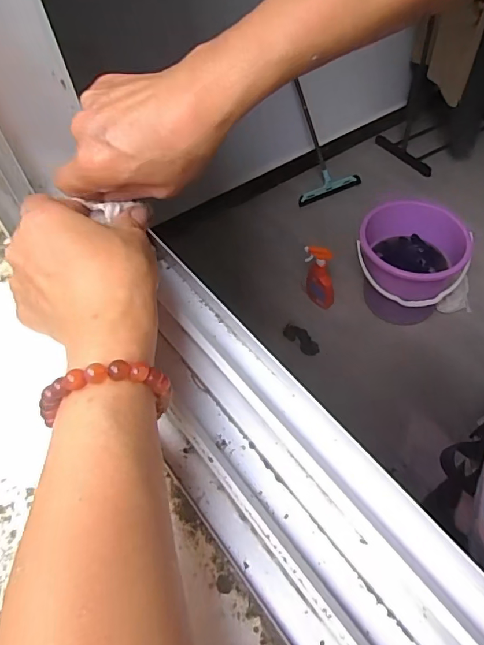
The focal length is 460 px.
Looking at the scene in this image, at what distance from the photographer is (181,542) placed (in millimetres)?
237

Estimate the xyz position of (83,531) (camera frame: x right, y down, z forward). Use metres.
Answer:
(-0.048, 0.064, 0.164)

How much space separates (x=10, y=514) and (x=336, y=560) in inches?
6.36

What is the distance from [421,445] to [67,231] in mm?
1258

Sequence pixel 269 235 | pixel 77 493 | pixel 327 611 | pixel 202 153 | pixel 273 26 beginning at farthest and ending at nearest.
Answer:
pixel 269 235
pixel 202 153
pixel 273 26
pixel 327 611
pixel 77 493

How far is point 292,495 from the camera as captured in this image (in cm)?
24.2

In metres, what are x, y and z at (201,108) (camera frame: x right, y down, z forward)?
(-0.021, -0.115, 0.239)

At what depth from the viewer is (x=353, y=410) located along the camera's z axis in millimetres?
1342

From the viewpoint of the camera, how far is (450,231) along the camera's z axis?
1.35 metres

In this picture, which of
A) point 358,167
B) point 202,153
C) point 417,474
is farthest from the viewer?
point 358,167

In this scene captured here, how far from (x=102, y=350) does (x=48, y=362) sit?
0.12 m

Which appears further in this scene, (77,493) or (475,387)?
(475,387)

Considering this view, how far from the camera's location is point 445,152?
1982 mm

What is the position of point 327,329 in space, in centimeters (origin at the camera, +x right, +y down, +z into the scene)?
(28.5, 1.6, 149.2)

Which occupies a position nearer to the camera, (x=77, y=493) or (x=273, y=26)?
(x=77, y=493)

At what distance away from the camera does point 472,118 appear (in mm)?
2068

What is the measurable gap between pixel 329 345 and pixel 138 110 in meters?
1.27

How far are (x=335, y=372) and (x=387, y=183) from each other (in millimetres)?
960

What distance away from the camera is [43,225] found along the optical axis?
0.812 ft

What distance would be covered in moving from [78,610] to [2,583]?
123 mm

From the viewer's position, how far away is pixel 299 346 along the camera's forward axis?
1.45m

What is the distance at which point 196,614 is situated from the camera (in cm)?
22.1

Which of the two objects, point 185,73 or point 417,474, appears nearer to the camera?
point 185,73
